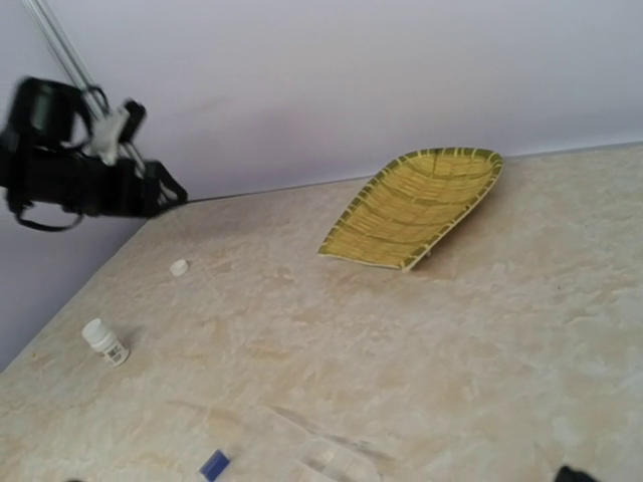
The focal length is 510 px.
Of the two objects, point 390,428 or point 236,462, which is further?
point 236,462

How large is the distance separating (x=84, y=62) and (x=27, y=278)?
41.4cm

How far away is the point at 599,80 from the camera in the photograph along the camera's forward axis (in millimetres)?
529

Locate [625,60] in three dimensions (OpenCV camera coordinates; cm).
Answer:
(34.3, -20.1, 50.1)

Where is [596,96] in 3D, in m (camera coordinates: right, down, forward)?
(0.326, -0.169, 0.542)

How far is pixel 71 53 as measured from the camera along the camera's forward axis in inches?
34.67

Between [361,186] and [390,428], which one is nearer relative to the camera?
[390,428]

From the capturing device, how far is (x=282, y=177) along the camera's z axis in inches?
33.78

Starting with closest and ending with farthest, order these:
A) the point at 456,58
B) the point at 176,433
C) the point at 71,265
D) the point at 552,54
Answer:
the point at 176,433 < the point at 552,54 < the point at 456,58 < the point at 71,265

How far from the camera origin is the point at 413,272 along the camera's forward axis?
0.515m

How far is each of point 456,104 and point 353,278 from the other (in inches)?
10.63

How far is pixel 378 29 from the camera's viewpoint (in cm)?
61.5

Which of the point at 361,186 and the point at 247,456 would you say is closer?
the point at 247,456

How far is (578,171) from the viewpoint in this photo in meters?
0.532

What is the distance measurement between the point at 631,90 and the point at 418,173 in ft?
0.898

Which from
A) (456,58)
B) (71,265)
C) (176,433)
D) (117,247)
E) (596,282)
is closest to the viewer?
(596,282)

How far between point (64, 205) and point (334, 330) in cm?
31.6

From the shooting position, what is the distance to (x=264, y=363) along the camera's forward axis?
0.497 metres

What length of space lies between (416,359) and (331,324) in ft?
0.357

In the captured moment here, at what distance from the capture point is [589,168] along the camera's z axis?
52.8cm

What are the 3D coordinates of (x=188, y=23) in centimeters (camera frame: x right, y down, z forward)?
(-19.5, -33.2, 73.4)

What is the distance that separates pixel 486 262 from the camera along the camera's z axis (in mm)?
480

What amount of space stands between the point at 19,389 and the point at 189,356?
313 millimetres
